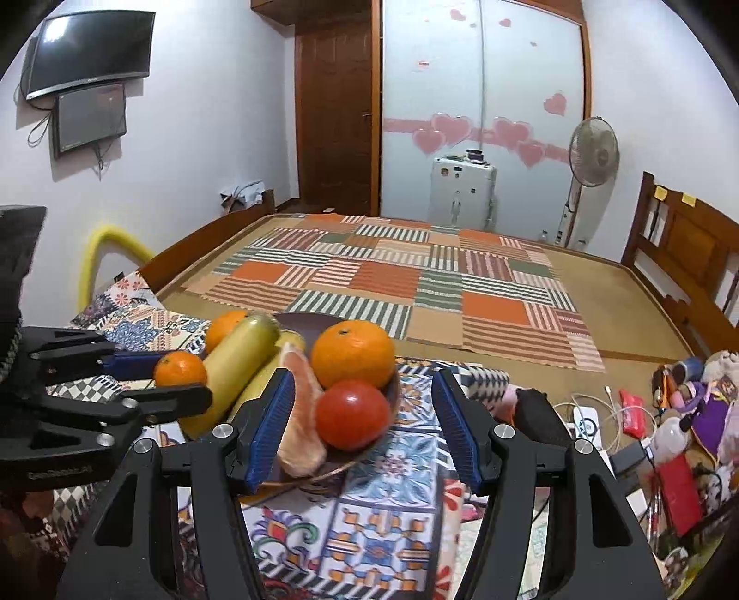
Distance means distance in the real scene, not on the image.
distance from pixel (448, 402) to pixel (574, 299) is roughly 36 inches
The depth of pixel (196, 225) is 62 inches.
The real-world distance between pixel (307, 465) and pixel (331, 164) is approximately 111 inches.
